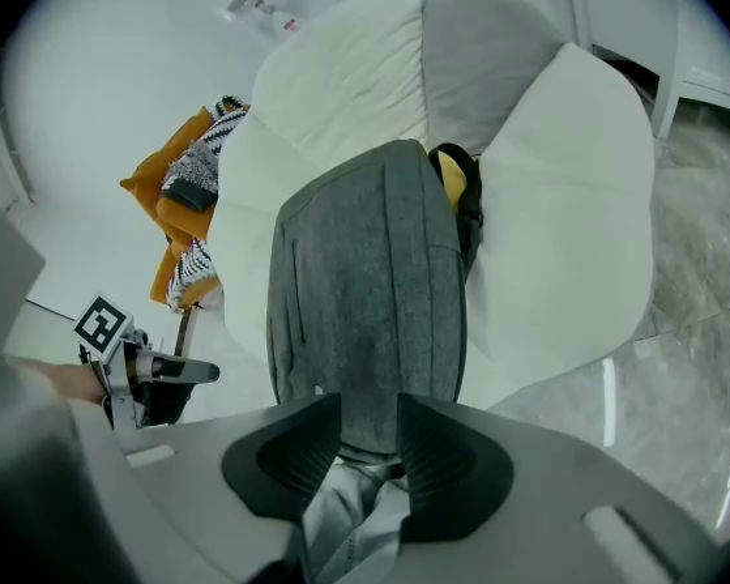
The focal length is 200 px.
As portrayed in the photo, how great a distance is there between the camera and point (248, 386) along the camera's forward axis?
108.9 cm

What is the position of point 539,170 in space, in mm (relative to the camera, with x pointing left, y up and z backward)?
(-180, 128, -143)

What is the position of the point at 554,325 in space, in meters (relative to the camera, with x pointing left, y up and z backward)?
(-0.174, -0.030, -0.136)

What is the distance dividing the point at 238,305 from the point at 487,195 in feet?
1.644

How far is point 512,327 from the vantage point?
0.169 metres

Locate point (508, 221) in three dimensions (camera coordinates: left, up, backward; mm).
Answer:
(-148, 74, -170)

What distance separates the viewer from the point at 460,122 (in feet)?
0.805

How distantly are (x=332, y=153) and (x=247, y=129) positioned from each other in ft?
0.784

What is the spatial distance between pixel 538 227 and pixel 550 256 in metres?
0.030

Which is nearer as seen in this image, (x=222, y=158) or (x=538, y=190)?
(x=538, y=190)

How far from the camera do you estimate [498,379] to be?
0.192 metres

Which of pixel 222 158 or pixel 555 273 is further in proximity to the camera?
pixel 222 158

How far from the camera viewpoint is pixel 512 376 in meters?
0.179

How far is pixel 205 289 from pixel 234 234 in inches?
34.50

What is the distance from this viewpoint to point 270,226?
42.8 centimetres

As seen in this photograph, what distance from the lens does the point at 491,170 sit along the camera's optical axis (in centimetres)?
20.0

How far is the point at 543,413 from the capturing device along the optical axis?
0.790ft

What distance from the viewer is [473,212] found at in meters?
0.205

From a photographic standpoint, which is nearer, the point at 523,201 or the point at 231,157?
the point at 523,201

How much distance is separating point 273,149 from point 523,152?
498 millimetres

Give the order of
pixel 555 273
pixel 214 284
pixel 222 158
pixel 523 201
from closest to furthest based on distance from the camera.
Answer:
pixel 555 273
pixel 523 201
pixel 222 158
pixel 214 284

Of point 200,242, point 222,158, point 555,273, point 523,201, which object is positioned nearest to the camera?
point 555,273

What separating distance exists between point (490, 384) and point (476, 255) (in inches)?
6.16
